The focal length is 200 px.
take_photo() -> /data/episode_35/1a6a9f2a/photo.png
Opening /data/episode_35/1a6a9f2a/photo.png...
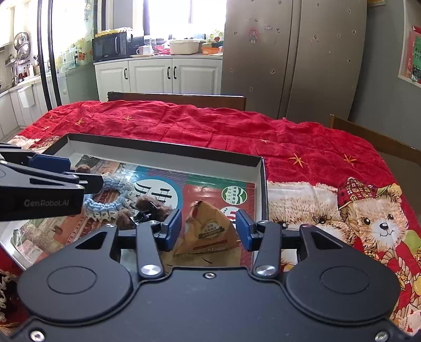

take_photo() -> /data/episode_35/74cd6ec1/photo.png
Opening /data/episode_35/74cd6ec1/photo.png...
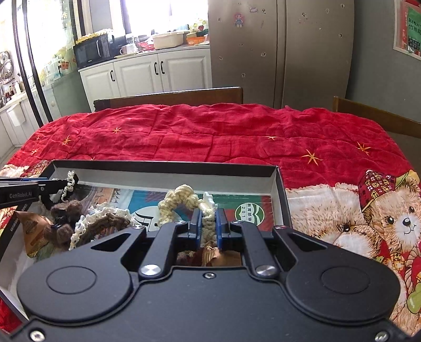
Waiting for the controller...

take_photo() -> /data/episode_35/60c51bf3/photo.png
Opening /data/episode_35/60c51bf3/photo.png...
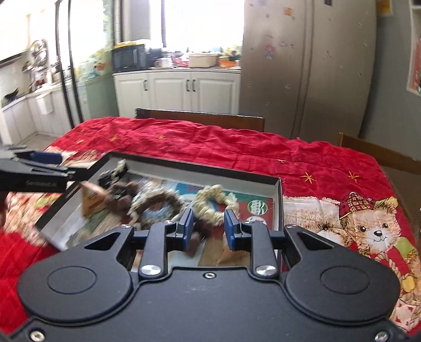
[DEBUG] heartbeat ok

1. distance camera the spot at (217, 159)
Roughly 398 mm from the viewpoint.
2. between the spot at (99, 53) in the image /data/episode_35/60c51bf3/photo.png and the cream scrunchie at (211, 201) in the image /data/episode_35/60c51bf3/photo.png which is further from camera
That's the spot at (99, 53) in the image /data/episode_35/60c51bf3/photo.png.
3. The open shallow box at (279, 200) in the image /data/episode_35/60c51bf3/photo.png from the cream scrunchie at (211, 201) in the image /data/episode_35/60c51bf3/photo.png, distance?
Just about 98 mm.
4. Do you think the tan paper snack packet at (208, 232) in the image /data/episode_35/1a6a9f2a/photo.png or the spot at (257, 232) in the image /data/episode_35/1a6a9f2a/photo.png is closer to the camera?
the spot at (257, 232) in the image /data/episode_35/1a6a9f2a/photo.png
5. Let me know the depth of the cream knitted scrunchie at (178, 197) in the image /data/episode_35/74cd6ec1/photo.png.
The cream knitted scrunchie at (178, 197) in the image /data/episode_35/74cd6ec1/photo.png sits about 159 mm away.
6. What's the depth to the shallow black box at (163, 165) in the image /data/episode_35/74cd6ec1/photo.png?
Approximately 214 mm.
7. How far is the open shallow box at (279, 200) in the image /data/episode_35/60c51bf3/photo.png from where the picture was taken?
The camera is 260 mm from the open shallow box at (279, 200) in the image /data/episode_35/60c51bf3/photo.png.
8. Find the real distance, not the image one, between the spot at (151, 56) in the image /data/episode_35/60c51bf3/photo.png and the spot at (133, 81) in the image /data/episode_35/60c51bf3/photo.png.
Around 306 mm, point to point.
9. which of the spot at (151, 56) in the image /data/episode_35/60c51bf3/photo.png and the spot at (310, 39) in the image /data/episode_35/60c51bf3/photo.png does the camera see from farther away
The spot at (151, 56) in the image /data/episode_35/60c51bf3/photo.png sits farther back.
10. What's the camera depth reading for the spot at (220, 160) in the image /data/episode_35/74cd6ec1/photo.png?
Depth: 270 mm.
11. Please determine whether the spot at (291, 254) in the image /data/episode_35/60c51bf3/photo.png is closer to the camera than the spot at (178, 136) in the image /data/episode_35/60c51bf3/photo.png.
Yep.
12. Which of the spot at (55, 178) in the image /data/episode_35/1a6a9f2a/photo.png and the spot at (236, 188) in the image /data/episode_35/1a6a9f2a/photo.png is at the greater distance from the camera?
The spot at (236, 188) in the image /data/episode_35/1a6a9f2a/photo.png.
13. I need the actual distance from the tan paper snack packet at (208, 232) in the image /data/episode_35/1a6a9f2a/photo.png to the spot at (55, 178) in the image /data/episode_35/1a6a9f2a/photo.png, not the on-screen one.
About 123 mm apart.
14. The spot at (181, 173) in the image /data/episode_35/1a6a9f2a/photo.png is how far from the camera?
Roughly 249 mm.
